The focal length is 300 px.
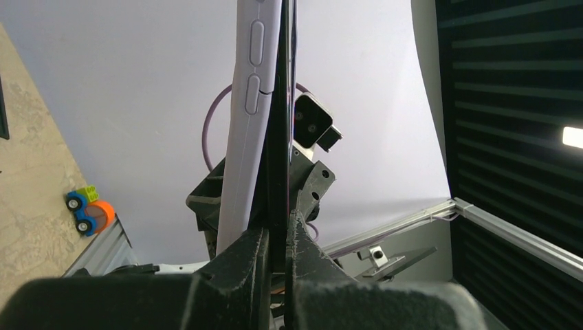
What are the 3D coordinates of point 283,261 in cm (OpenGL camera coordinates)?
(-0.5, -3.8, -12.0)

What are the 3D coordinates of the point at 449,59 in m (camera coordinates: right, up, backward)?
(1.180, 0.833, -2.257)

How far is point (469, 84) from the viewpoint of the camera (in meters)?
2.159

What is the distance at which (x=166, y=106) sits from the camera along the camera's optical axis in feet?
2.221

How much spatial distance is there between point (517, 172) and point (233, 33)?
2191 mm

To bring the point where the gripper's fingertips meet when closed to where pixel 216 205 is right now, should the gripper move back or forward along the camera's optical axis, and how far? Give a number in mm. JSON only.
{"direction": "forward", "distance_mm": 42}

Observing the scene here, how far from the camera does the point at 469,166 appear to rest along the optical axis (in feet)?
7.968

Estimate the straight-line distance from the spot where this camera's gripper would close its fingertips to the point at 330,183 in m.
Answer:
0.121

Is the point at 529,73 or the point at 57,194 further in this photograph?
the point at 529,73

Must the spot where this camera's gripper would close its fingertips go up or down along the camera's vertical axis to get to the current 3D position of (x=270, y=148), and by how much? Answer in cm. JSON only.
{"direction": "up", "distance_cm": 3.1}

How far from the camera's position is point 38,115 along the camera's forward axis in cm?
56.5

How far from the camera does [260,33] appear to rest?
83 millimetres

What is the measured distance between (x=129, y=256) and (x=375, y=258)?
2.163 feet

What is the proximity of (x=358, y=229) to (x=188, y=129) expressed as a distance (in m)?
0.551

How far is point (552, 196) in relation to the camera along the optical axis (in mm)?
1858

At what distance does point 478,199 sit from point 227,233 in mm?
2826

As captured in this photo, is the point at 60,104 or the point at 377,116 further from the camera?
the point at 377,116

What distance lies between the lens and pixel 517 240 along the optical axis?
703 mm

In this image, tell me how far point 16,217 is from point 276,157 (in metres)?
0.541

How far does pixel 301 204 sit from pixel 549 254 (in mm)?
696

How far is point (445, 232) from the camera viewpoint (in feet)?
9.849

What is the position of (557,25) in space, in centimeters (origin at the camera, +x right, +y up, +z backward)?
(138.6, 75.1, -155.1)

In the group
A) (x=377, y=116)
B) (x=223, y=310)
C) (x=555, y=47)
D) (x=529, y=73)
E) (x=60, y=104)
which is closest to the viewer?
(x=223, y=310)

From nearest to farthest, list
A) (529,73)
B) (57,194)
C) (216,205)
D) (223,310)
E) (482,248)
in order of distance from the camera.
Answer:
(223,310), (216,205), (57,194), (529,73), (482,248)

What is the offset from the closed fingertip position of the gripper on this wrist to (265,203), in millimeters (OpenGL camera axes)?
(-4, 10, 32)

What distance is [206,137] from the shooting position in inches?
28.20
